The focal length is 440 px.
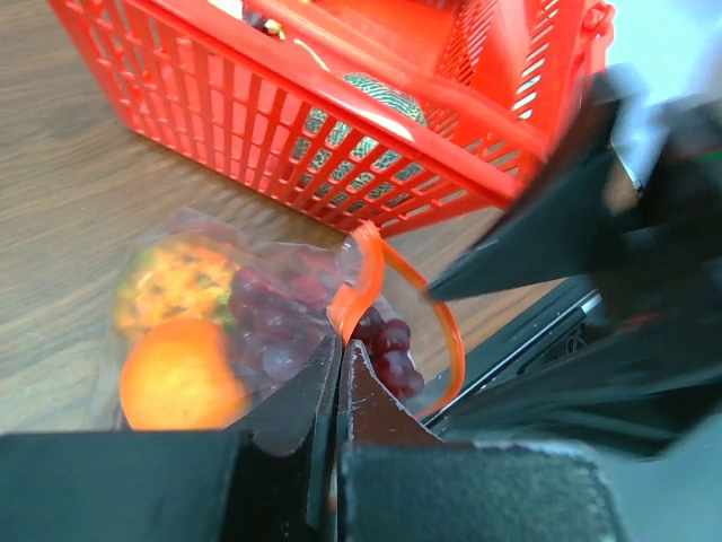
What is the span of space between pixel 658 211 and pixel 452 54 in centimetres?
39.5

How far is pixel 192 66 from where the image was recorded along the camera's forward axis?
0.786 ft

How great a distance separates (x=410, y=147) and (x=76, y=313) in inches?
11.84

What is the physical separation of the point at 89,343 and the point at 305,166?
224 mm

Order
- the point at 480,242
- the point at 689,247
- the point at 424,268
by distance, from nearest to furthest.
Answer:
the point at 689,247 → the point at 480,242 → the point at 424,268

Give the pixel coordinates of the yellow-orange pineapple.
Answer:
(176, 278)

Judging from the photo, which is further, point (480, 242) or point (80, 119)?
point (80, 119)

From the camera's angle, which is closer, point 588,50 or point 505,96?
point 588,50

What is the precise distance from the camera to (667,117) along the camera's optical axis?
14.7cm

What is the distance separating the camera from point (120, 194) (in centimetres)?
37.7

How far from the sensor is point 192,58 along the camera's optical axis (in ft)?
0.759

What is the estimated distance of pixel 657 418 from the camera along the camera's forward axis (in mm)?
152

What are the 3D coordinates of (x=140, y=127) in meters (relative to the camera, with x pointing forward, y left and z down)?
(0.362, 0.189, -0.123)

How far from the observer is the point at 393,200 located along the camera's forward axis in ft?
1.047

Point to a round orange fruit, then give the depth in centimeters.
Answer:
(181, 384), 21.5 centimeters

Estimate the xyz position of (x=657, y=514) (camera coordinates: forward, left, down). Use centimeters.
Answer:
(51.1, -33.9, 28.1)

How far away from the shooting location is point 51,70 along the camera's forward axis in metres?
0.375

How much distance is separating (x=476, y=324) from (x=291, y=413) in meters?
0.421

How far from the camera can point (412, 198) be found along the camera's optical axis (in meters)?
0.296

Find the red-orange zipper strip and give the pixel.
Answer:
(371,273)
